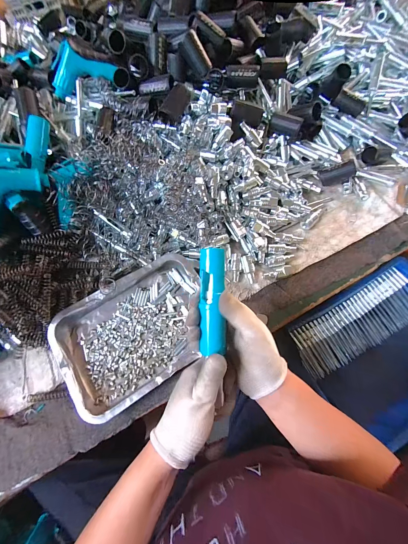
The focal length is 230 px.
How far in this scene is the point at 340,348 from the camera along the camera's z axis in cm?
61.7

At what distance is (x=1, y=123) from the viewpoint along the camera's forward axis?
42.7 cm

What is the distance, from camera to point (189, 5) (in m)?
0.45

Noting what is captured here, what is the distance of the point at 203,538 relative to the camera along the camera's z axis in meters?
0.23

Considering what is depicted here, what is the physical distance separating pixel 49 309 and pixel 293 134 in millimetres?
539

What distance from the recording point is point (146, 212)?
0.44m

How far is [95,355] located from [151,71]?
1.689ft

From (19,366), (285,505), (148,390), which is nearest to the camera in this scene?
(285,505)

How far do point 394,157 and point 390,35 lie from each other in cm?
27.9

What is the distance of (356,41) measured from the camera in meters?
0.49

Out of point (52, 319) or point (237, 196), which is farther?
point (237, 196)

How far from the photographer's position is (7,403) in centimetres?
37.8

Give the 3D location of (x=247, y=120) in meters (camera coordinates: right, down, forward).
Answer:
(0.084, -0.292, 0.453)

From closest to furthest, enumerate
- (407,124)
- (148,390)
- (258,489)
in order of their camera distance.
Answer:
(258,489), (148,390), (407,124)

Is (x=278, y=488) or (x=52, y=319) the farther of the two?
(x=52, y=319)

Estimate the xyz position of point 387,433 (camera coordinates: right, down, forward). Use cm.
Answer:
(36.6, 32.2, 46.7)

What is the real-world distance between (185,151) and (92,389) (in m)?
0.43

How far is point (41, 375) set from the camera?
1.285 ft

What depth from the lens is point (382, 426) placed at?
0.48 m

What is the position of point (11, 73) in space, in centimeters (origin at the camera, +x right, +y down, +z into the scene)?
(-37.6, -38.6, 45.7)

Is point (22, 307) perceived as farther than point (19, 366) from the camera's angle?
No

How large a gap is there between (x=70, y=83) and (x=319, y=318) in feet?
2.49

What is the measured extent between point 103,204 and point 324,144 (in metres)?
0.47
